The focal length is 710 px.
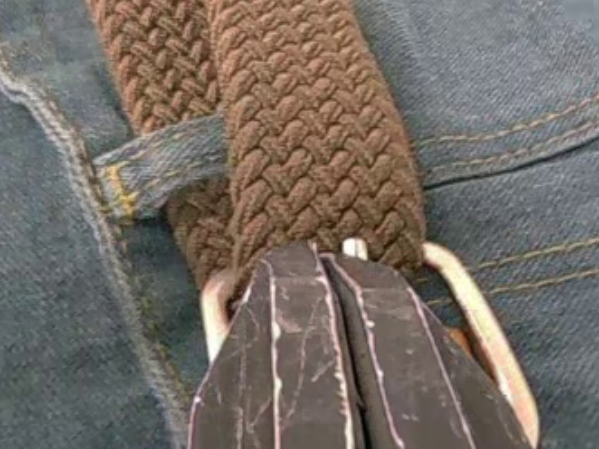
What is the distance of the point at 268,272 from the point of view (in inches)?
3.25

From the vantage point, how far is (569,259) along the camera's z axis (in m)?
0.119

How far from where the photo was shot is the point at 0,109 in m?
0.141

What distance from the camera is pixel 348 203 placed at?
10.6 centimetres

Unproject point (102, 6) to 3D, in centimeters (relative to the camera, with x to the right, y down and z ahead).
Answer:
(-3.6, -4.0, 12.9)

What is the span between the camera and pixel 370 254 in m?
0.104

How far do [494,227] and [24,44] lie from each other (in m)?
0.102

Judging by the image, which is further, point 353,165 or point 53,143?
point 53,143

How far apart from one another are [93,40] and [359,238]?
7.9 cm

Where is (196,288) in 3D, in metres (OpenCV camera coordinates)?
(-0.016, 0.010, 0.113)

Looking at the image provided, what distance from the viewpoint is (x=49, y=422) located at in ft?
0.338

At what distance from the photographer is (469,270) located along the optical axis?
0.385ft

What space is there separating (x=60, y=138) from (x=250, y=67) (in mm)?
40

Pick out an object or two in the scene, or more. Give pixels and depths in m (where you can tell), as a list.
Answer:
- braided belt (275,66): 0.117 m
- buckle (493,355)

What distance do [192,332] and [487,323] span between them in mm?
43

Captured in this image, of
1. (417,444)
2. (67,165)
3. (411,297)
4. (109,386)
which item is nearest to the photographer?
(417,444)

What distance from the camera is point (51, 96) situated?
0.137m

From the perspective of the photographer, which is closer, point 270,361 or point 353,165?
point 270,361
